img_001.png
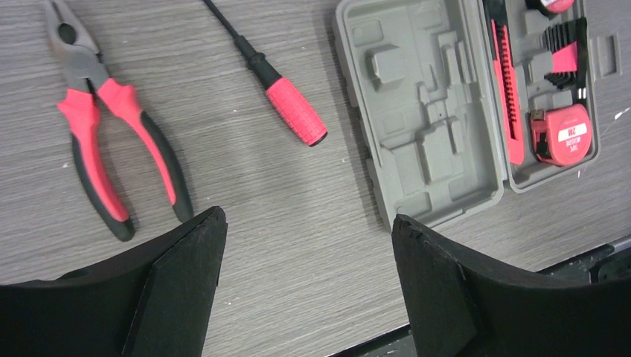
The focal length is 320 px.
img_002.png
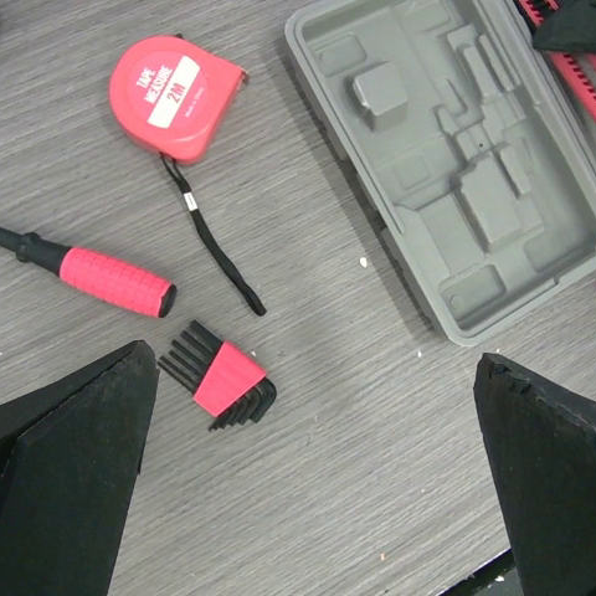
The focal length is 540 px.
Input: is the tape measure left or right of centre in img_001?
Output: Right
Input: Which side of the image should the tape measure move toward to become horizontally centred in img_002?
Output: Right
